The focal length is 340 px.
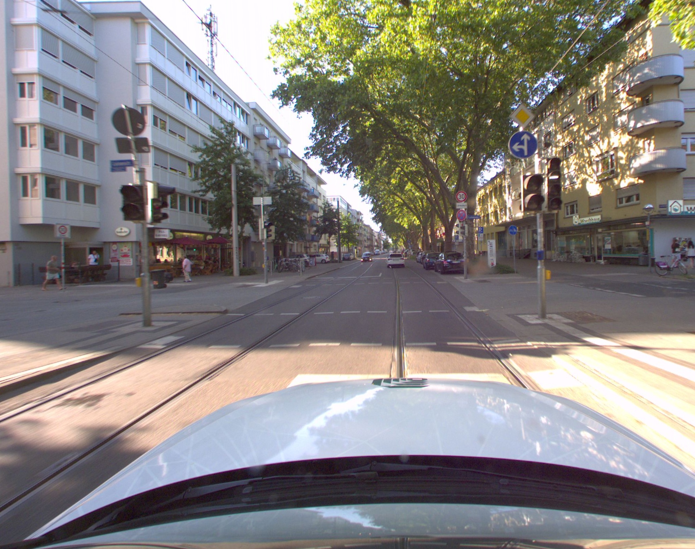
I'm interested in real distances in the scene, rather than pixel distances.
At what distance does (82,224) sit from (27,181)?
3.25 meters

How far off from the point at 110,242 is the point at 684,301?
29.3 metres

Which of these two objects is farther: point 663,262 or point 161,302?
point 663,262

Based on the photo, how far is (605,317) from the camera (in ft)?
21.0

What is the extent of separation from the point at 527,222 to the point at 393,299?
113 ft

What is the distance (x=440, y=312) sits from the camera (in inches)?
323

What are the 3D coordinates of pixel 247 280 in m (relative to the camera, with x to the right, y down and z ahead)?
(-5.59, 0.31, 20.84)

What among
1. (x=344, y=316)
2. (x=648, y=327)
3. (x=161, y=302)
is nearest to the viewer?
(x=648, y=327)

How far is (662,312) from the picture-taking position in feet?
21.4

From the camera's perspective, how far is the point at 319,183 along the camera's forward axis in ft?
250

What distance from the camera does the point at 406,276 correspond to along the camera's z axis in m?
20.9

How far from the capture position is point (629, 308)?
722cm

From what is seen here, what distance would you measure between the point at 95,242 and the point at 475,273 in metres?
24.5

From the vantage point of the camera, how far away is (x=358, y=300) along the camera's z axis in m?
11.0

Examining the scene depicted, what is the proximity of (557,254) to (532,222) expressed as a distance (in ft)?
25.9

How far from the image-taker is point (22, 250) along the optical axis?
21.5m

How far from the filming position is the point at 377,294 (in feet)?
40.8

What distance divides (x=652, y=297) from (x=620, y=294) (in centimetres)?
83

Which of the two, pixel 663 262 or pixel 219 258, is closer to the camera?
pixel 663 262

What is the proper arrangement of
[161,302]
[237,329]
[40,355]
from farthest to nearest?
1. [161,302]
2. [237,329]
3. [40,355]

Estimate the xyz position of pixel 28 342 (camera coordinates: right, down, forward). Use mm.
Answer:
(-5653, 1163, 7129)

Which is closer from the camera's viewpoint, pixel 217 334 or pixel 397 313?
pixel 217 334

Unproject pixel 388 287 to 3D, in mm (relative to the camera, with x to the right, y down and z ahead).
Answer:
(1857, 552, 14419)
